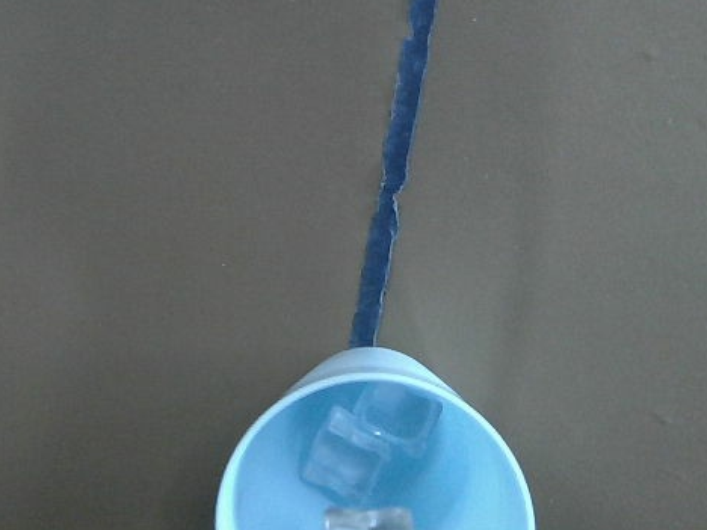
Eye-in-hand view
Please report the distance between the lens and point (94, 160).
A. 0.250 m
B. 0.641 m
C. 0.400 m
A.
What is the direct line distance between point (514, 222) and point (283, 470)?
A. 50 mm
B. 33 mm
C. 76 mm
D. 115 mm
D.
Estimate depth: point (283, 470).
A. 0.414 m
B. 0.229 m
B.
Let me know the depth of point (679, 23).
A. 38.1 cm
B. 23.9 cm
B.
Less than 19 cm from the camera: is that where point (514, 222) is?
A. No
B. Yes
A.
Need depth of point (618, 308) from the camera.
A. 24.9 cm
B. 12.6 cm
A.
